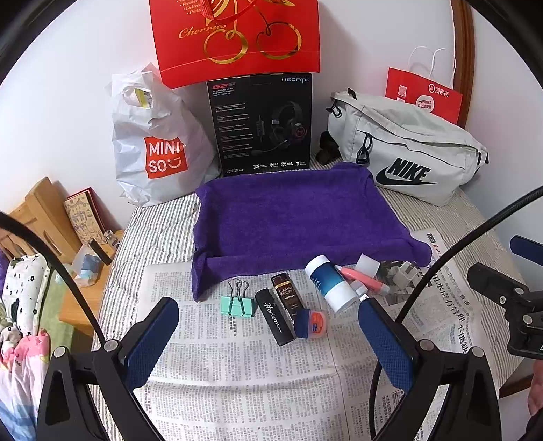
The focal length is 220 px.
| less depth (the spot at pixel (242, 165) vs the spot at pixel (392, 117)) | spot at pixel (392, 117) |
| the spot at pixel (280, 175) depth from viewpoint (mm) | 430 |
| further back: the spot at pixel (336, 363) or the spot at pixel (303, 214) | spot at pixel (303, 214) |
| lens-to-spot at pixel (353, 72) distance (mm) | 431 |
| estimated depth of the spot at pixel (203, 122) (mm) | 433 |
